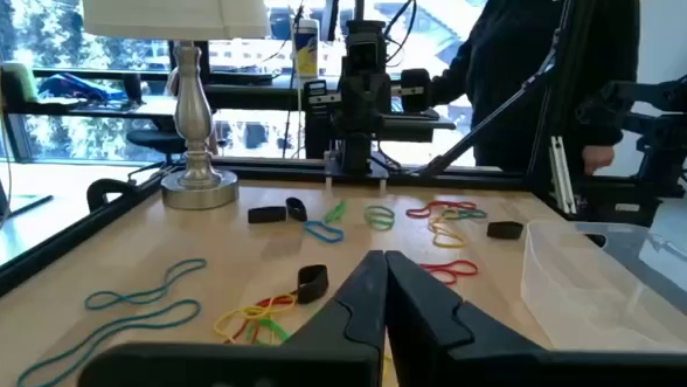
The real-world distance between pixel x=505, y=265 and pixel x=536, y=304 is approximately 93 mm.
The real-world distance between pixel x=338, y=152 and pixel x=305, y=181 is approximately 98 mm.
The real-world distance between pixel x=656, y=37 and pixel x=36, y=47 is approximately 4087 mm.
